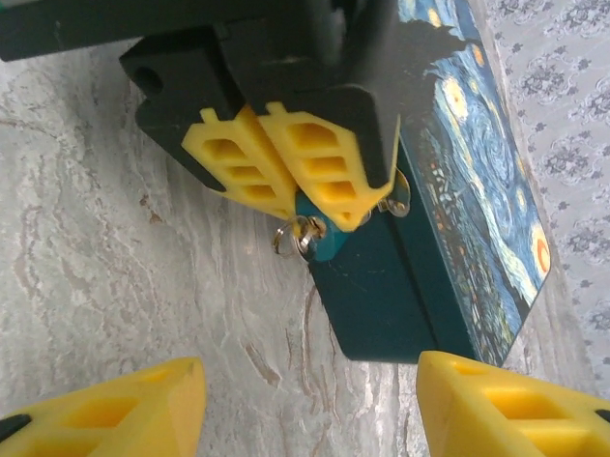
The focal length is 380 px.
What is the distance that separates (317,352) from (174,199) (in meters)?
0.100

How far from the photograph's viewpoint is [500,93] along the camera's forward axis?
48.3cm

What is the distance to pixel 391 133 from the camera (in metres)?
0.086

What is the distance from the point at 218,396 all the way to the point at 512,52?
0.592m

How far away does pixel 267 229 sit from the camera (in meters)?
0.181

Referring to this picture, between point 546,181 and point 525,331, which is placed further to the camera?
point 546,181

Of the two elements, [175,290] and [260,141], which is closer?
[260,141]

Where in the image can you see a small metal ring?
(291, 236)

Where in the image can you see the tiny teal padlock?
(325, 250)

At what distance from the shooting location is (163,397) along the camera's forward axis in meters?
0.071

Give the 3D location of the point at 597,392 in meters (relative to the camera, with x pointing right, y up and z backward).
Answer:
(0.408, -0.229, -0.518)

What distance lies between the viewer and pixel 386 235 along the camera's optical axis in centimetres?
15.2

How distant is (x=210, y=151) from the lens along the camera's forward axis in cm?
9.7

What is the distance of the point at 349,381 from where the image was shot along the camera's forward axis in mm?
198

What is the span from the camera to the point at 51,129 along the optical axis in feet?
0.416

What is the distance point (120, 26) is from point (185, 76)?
0.55 inches

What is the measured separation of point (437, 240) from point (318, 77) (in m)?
0.091

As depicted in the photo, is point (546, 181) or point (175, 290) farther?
point (546, 181)

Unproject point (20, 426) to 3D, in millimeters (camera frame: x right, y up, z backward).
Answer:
(-47, -33, -62)
